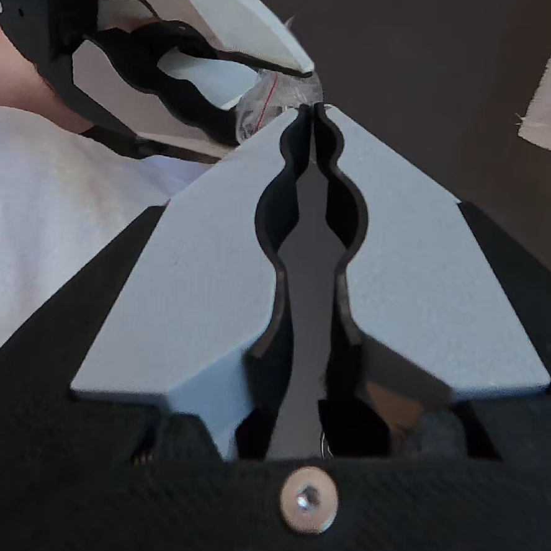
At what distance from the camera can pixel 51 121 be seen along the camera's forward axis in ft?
1.12

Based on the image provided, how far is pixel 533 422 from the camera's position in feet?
0.21

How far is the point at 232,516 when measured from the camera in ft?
0.19

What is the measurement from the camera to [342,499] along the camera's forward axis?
0.189 ft

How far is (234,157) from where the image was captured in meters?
0.11
